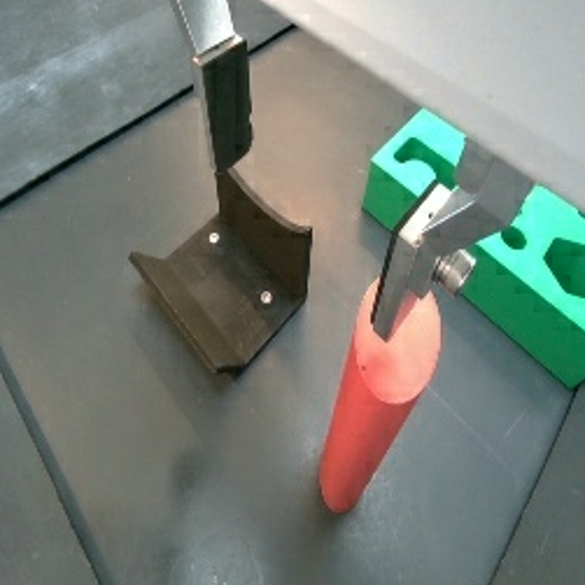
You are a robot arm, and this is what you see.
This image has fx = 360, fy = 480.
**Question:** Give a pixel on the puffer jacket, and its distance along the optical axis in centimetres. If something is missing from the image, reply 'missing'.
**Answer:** missing

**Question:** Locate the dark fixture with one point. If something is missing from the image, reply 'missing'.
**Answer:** (227, 280)

